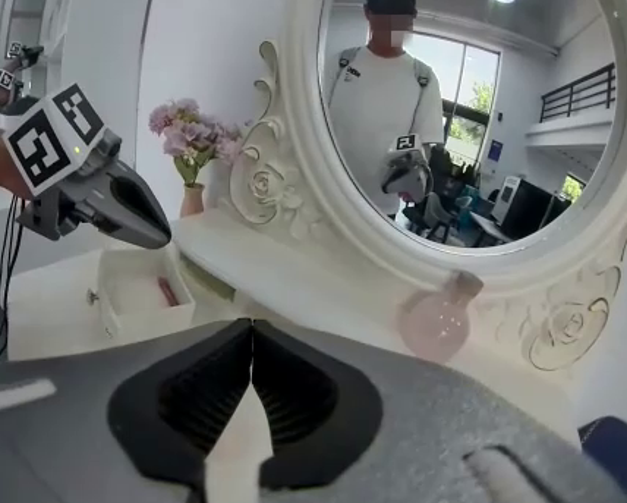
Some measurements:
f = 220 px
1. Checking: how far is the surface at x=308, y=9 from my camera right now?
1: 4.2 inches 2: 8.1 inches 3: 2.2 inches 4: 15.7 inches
2
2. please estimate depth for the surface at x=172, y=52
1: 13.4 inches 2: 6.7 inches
1
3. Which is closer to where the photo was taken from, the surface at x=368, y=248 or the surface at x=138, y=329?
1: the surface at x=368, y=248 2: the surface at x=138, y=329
2
